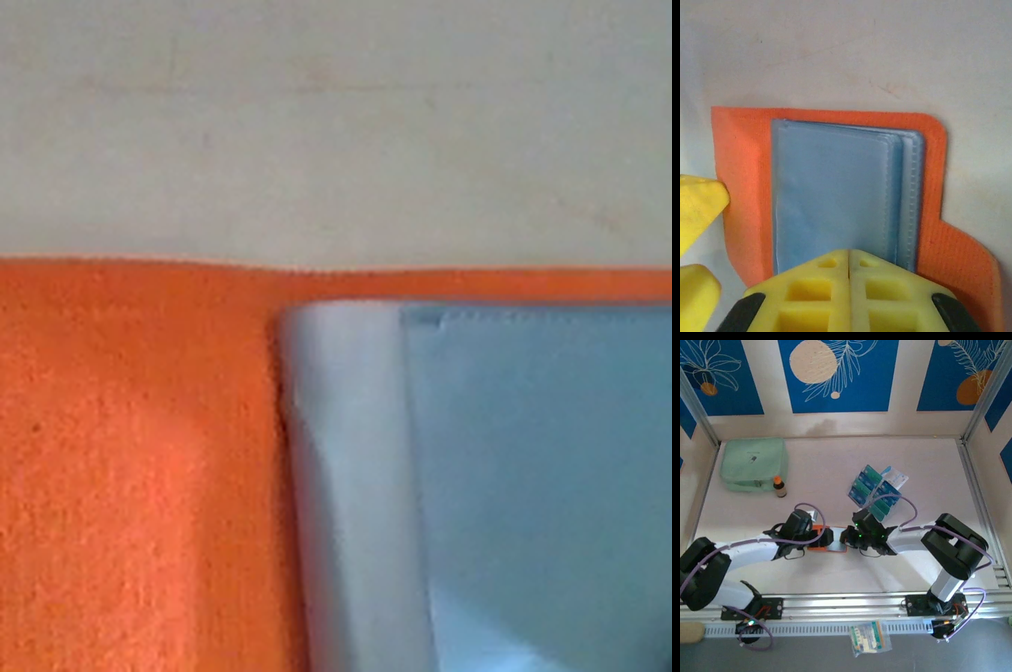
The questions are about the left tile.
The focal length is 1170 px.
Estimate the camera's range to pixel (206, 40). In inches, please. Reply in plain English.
It's about 5.0 inches away.
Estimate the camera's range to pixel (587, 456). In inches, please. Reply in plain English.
It's about 5.4 inches away.
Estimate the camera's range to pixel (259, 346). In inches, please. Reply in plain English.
It's about 4.8 inches away.
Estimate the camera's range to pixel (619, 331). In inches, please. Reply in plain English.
It's about 5.6 inches away.
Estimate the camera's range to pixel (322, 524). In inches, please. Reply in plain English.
It's about 4.7 inches away.
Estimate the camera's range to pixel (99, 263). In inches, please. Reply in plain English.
It's about 4.5 inches away.
